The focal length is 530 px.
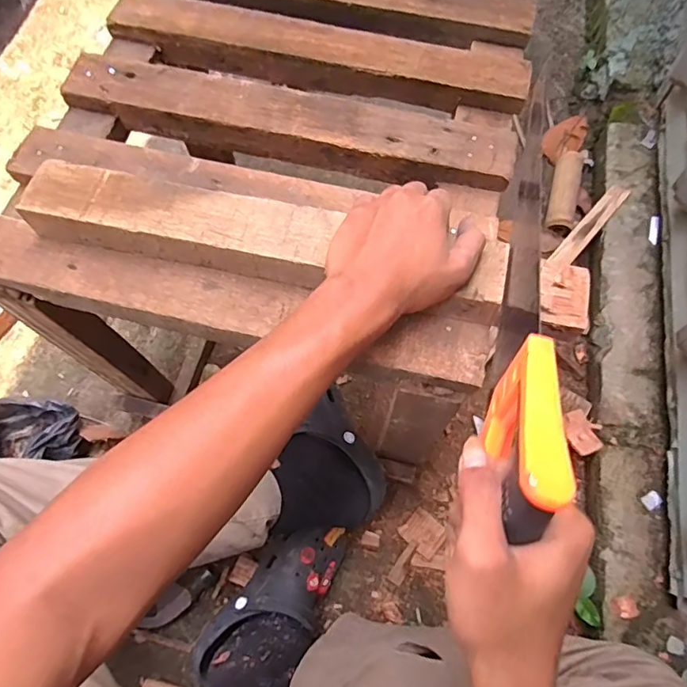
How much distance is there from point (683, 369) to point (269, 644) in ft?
2.147

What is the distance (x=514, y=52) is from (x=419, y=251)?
1.174 ft

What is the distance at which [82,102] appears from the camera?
0.541 meters

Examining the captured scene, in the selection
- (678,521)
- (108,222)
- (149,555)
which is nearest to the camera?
(149,555)

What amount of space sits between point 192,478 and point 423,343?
0.224 meters

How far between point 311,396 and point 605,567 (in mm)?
596

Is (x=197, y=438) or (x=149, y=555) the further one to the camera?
(x=197, y=438)

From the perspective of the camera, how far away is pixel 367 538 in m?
0.774

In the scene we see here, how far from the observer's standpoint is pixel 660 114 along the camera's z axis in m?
0.958

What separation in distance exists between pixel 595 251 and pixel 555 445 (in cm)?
77.3

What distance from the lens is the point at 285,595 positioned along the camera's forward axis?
65.1cm

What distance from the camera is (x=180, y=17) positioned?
0.576m

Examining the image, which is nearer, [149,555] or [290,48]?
[149,555]

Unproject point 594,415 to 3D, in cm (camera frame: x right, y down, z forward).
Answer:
(38.8, 11.0, 81.4)

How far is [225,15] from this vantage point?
576 millimetres

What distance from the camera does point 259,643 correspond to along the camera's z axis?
621mm

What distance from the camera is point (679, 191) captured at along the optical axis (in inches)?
30.81

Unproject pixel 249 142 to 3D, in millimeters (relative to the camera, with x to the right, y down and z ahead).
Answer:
(-95, -205, 535)

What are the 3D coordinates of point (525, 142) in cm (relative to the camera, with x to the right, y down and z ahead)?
(36.9, -40.6, 106.6)

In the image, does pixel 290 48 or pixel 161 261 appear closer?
pixel 161 261

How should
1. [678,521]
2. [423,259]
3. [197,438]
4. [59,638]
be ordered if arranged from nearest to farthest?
1. [59,638]
2. [197,438]
3. [423,259]
4. [678,521]

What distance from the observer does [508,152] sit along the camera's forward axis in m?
0.502

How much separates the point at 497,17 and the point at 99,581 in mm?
649
